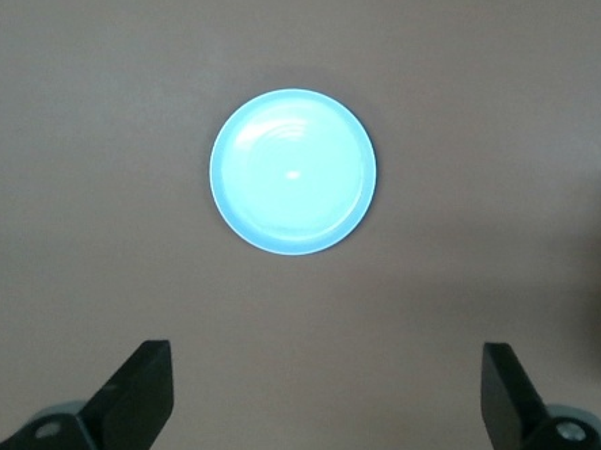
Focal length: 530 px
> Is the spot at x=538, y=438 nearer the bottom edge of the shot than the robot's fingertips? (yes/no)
yes
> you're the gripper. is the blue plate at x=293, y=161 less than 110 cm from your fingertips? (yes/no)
yes
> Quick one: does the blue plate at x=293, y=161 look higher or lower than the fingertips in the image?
higher
